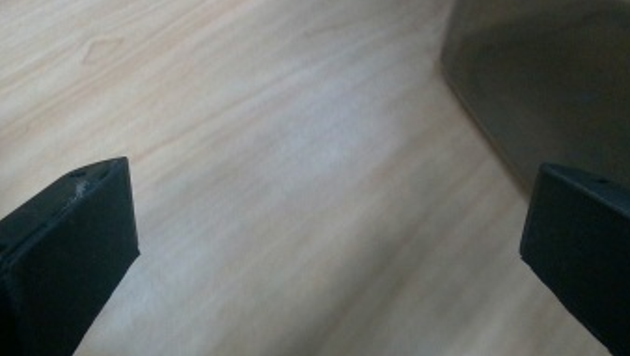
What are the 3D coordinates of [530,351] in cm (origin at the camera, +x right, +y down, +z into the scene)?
(7.1, 5.7, 13.9)

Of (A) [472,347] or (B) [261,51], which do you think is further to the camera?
(B) [261,51]

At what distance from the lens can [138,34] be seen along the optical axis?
187 millimetres

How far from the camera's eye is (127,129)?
16.4 cm

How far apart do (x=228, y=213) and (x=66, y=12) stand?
138mm

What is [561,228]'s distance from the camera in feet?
0.265

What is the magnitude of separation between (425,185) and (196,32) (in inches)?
5.01

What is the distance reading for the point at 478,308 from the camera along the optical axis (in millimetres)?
144

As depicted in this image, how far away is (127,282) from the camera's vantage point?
0.453 feet

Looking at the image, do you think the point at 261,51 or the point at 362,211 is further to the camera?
the point at 261,51

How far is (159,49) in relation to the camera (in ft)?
0.604

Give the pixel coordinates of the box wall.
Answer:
(584, 58)

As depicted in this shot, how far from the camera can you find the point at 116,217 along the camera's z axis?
0.079 m

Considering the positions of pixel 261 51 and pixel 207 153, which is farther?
pixel 261 51

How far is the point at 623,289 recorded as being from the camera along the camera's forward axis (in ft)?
0.230

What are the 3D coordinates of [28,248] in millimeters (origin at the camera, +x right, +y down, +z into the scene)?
(-41, 10, 56)

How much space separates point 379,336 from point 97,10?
0.644 ft
